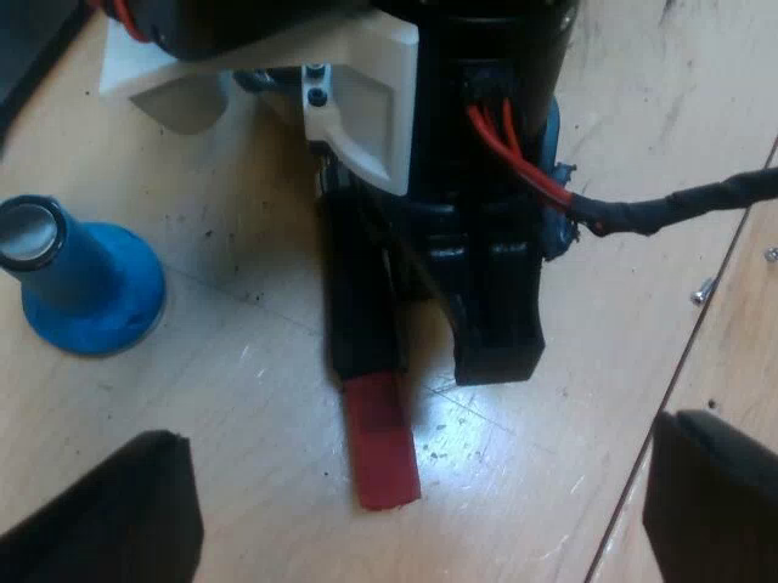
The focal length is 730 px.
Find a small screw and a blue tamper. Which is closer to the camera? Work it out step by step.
Small screw: pixel (705, 292), depth ≈ 30.6 cm
Blue tamper: pixel (85, 279), depth ≈ 24.0 cm
Depths: 24.0 < 30.6
Answer: blue tamper
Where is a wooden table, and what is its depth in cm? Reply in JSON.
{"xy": [231, 413], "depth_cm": 27.8}
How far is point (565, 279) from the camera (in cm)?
30.2
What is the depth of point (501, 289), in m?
0.19
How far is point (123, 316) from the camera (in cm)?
26.5
